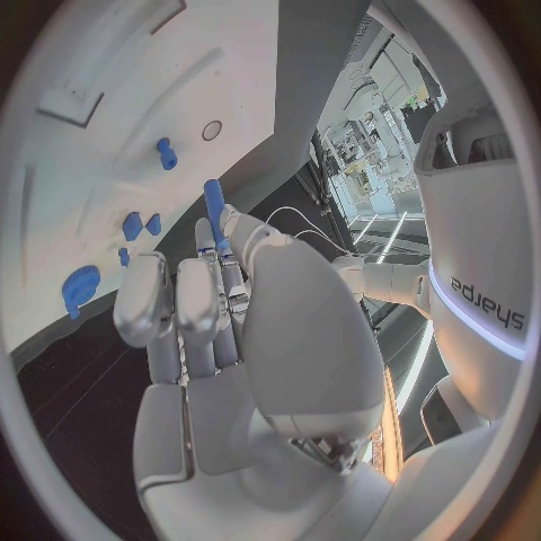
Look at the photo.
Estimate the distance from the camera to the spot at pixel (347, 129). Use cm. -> 246.1 cm
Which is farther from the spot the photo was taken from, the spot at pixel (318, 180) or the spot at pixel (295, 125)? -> the spot at pixel (318, 180)
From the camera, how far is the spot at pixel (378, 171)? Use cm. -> 238.0 cm
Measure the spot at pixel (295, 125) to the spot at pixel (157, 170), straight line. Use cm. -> 24.9 cm
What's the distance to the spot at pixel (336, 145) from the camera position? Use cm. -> 268.8 cm
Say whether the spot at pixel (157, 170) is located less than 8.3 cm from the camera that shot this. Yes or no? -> no
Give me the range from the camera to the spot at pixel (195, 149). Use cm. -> 13.3 cm
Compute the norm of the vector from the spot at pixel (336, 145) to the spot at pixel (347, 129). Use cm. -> 42.6 cm
